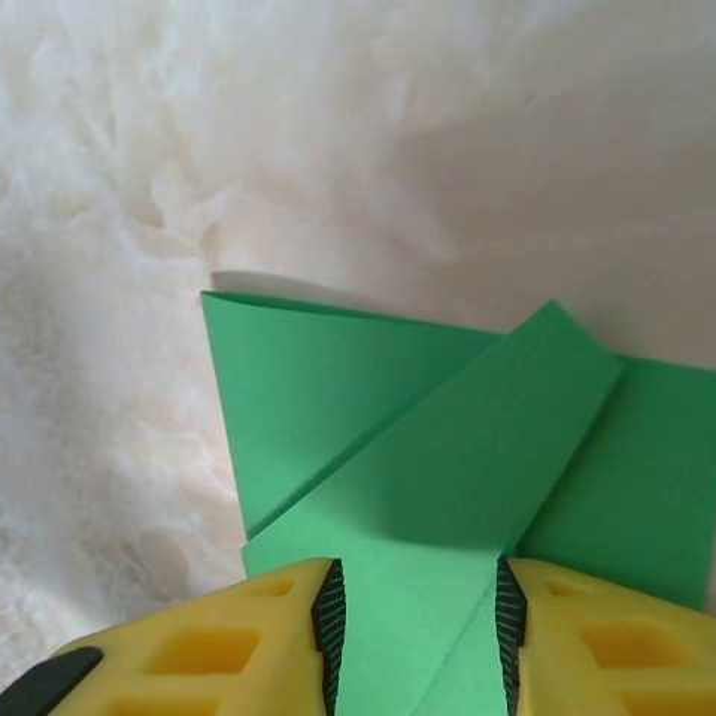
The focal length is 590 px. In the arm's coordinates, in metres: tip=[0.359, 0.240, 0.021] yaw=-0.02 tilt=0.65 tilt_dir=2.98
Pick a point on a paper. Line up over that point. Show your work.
Paper: pixel (403, 446)
Where the gripper would land: (451, 557)
Offset right in the image ≈ -0.009 m
Offset up in the image ≈ 0.019 m
Image right, in the arm's axes = (cos(yaw), sin(yaw)) = (cos(-0.02), sin(-0.02)) = (1.000, -0.020)
Image up, in the arm's axes = (-sin(yaw), cos(yaw)) = (0.020, 1.000)
Move = offset right × image right + offset up × image up = -0.009 × (1.000, -0.020) + 0.019 × (0.020, 1.000) = (-0.009, 0.019) m
New position = tip + move = (0.359, 0.240) + (-0.009, 0.019) = (0.350, 0.259) m
Length of the move = √((-0.009)² + 0.019²) = 0.021 m
Lined up already (within 0.02 m)? 0.021 ≥ 0.02, so no
